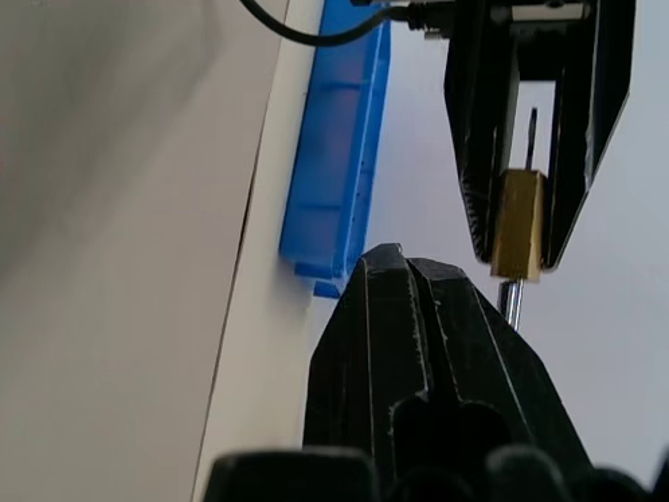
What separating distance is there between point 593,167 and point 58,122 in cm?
14.4

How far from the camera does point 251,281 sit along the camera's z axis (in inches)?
14.60

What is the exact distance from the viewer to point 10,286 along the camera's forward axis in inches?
5.61

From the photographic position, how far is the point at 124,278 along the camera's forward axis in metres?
0.200

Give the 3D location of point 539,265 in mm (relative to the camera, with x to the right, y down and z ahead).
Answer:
(46, 3, 116)

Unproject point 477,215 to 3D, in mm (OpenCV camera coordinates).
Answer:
(33, -8, 120)

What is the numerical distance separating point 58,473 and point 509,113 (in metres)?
0.173

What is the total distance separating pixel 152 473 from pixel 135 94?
0.163 m

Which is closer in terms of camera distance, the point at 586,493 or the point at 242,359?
the point at 586,493

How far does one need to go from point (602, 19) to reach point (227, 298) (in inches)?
10.09

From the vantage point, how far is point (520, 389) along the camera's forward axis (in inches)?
2.39

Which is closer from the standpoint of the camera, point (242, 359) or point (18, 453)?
point (18, 453)

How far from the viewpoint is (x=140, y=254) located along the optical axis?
0.210m

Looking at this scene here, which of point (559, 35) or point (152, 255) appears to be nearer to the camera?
point (559, 35)

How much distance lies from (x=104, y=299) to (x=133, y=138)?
59 millimetres

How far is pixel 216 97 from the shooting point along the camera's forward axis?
0.878 ft

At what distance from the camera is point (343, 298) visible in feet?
0.249

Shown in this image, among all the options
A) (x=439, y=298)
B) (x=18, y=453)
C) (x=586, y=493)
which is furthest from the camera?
(x=18, y=453)

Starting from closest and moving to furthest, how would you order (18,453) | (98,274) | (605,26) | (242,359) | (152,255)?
1. (605,26)
2. (18,453)
3. (98,274)
4. (152,255)
5. (242,359)

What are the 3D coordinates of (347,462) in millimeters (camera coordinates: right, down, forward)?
(1, 20, 50)

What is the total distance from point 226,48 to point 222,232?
99mm

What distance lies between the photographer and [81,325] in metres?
0.176

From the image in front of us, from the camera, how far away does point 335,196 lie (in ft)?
1.470
